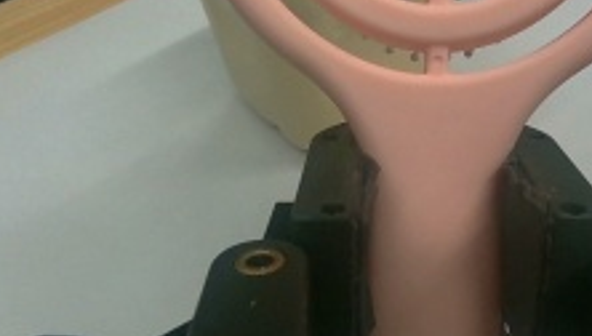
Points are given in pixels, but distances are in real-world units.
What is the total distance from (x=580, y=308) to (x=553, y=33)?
26.3 centimetres

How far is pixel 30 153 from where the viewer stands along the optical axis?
0.30 metres

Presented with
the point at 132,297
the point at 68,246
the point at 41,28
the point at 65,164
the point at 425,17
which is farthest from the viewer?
the point at 41,28

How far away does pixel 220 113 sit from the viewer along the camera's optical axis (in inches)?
11.64

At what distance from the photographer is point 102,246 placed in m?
0.26

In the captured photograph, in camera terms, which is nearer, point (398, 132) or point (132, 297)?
point (398, 132)

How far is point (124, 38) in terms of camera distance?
35.0 centimetres

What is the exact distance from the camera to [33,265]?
0.849ft

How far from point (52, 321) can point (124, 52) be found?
0.16 meters

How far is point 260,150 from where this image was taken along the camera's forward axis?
0.903ft

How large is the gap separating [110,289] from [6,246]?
0.189ft

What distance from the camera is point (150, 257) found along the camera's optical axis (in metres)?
0.25

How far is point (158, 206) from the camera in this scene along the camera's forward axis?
266 mm

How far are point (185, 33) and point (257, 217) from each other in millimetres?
141

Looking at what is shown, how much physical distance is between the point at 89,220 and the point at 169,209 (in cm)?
3.5

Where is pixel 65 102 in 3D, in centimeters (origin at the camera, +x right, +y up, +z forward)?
(-11.9, 3.5, 32.1)

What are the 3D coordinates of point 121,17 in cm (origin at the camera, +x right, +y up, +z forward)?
(-10.4, 9.2, 36.5)

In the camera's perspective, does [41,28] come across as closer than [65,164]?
No

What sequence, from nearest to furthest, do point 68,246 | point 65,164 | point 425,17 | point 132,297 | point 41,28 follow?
point 425,17
point 132,297
point 68,246
point 65,164
point 41,28

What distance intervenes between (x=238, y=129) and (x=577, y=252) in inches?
9.17

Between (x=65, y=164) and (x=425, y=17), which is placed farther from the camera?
(x=65, y=164)

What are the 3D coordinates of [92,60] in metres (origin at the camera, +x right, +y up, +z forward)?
(-0.113, 0.061, 0.341)

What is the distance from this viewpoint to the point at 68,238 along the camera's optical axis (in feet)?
0.87
